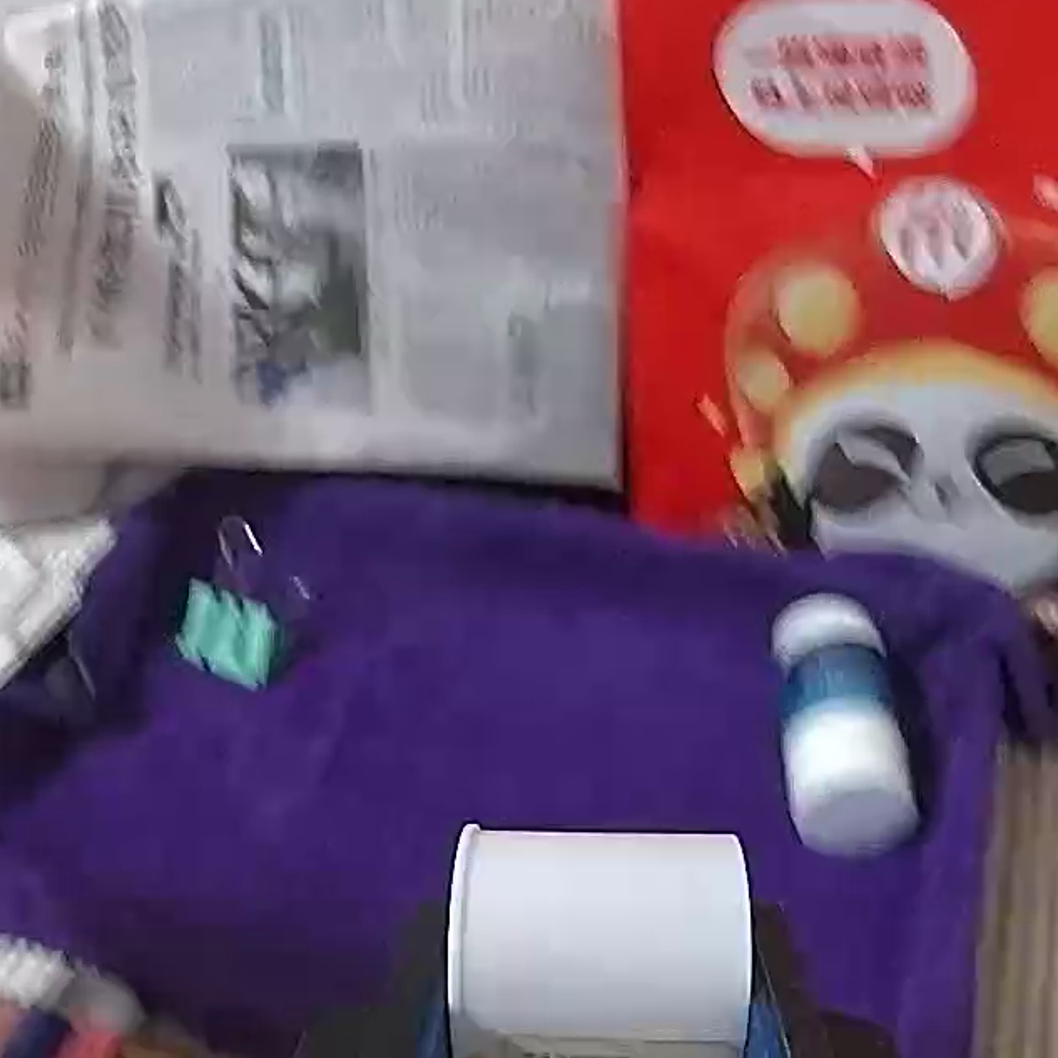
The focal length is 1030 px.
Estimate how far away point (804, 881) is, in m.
0.29
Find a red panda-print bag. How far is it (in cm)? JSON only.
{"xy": [998, 162], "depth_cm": 25.5}
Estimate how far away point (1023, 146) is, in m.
0.25
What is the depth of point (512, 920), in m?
0.10
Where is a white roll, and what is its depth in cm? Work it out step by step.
Pixel: (599, 955)
Edges: (447, 955), (751, 955)
Apparent span = 751 − 447 = 304 px
Physical span ≈ 3.0 cm
Depth = focal length × physical span ÷ apparent span = 1030 × 3.0 ÷ 304 = 10.2 cm
